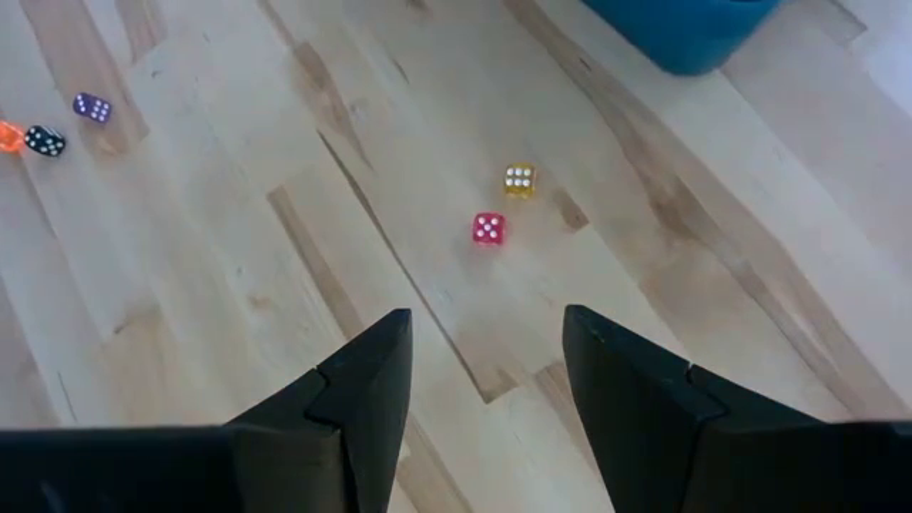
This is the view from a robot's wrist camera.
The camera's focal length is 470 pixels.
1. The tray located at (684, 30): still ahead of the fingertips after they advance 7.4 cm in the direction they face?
Yep
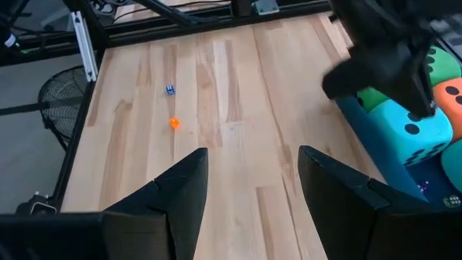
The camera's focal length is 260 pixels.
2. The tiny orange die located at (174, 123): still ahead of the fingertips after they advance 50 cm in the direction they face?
Nope
